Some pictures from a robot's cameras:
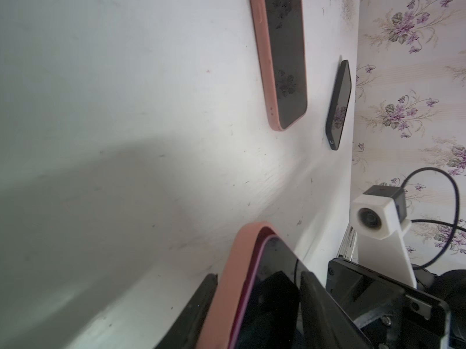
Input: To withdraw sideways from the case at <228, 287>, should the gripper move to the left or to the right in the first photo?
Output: right
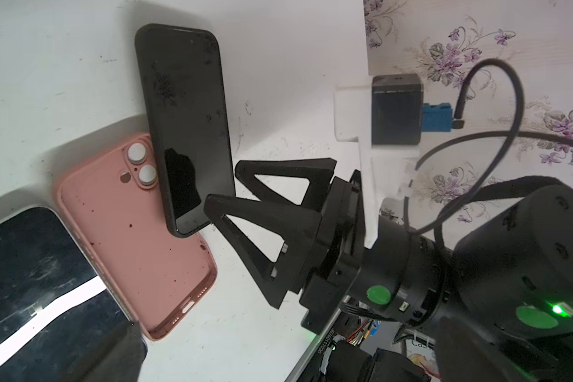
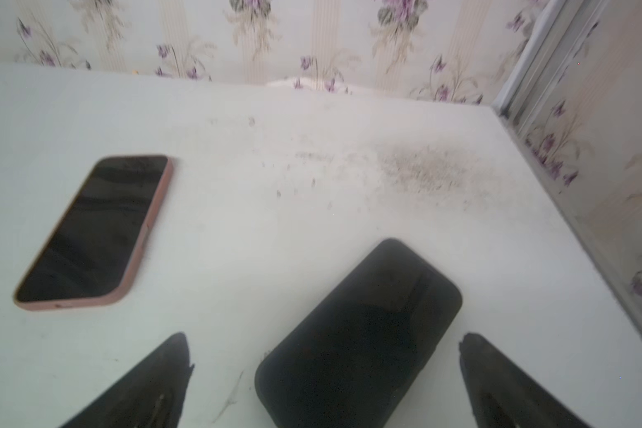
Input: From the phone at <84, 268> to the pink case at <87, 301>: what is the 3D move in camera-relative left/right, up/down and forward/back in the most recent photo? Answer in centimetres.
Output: right: 1.2, down: 1.9 and back: 1.2
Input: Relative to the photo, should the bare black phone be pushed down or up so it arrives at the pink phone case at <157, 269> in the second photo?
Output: down
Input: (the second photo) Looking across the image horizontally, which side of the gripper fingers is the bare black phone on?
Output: left
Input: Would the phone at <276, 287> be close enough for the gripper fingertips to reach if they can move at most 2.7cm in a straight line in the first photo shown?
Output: yes
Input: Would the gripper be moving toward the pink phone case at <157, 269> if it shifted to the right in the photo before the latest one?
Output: no
